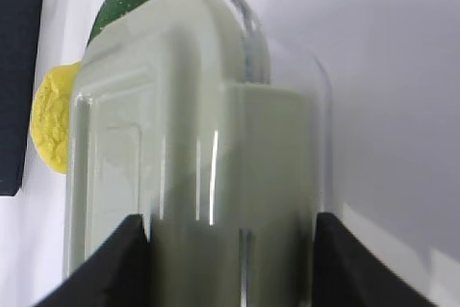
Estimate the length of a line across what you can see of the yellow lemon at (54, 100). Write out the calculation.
Actual span ≈ 5.9 cm
Edge pixels: (46, 164), (59, 66)
Span in pixels = √((59 - 46)² + (164 - 66)²) = 99 px
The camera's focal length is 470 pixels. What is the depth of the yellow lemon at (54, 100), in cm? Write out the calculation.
Distance from the camera = focal length · actual span / span in pixels = 470 · 5.9 / 99 = 28.0 cm
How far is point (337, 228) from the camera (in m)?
0.107
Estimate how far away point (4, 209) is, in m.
0.527
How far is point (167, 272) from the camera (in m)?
0.104
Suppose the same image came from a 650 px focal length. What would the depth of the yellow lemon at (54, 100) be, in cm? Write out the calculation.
Distance from the camera = focal length · actual span / span in pixels = 650 · 5.9 / 99 = 38.7 cm
